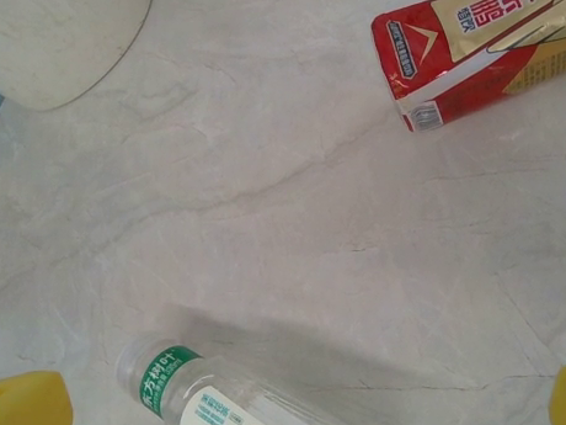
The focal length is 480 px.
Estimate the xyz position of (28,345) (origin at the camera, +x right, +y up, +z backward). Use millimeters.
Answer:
(-210, -110, -406)

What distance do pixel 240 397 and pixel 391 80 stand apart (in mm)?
181

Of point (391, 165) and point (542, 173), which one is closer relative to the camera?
point (542, 173)

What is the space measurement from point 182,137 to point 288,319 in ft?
0.647

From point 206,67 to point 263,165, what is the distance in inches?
5.45

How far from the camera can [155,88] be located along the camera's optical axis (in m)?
0.466

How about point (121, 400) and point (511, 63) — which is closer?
point (511, 63)

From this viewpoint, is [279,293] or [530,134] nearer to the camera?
[530,134]

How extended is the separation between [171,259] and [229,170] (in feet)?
0.264

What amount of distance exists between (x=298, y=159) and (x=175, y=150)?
0.408 feet

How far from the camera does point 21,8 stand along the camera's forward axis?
430mm

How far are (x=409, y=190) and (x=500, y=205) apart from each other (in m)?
0.054

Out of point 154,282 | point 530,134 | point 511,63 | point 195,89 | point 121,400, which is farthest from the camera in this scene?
point 195,89

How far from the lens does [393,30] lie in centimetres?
26.5

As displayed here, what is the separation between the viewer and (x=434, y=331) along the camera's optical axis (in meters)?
0.256

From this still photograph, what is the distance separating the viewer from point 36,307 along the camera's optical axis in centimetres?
42.1

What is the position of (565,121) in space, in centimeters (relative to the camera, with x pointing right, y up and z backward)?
(16.0, 5.2, -26.6)

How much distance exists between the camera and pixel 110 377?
351mm

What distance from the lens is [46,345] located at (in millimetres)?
396

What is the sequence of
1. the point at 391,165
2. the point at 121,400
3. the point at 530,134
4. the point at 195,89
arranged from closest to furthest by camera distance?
the point at 530,134 → the point at 391,165 → the point at 121,400 → the point at 195,89

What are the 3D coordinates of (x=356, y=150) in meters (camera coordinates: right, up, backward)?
(0.050, 0.042, -0.327)

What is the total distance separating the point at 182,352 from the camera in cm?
28.4

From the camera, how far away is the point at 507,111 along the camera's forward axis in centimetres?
28.5
